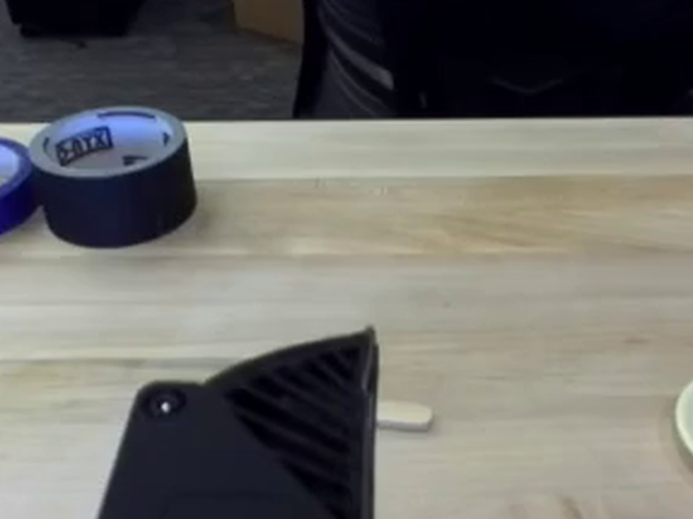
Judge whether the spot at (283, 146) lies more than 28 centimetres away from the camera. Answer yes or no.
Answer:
yes
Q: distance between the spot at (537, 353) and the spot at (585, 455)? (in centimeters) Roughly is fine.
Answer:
approx. 7 centimetres
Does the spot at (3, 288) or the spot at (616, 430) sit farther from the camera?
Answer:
the spot at (3, 288)
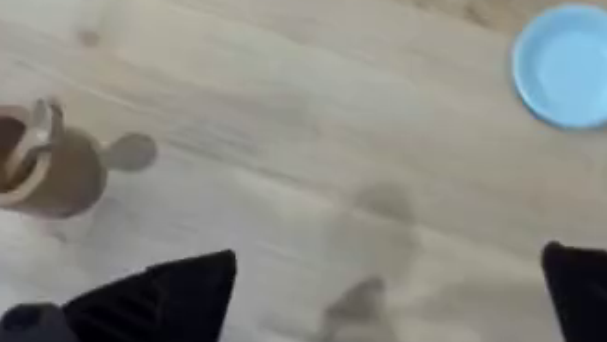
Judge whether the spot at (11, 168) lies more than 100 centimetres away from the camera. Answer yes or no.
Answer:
no
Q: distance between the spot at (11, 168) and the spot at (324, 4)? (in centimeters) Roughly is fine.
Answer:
approx. 22 centimetres
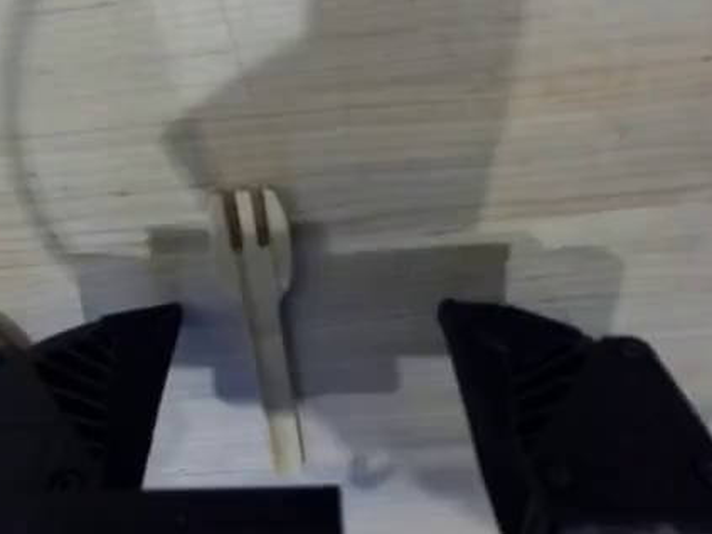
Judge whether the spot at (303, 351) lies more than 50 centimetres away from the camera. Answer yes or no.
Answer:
no
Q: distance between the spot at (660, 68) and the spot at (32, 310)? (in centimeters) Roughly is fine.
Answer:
approx. 21 centimetres
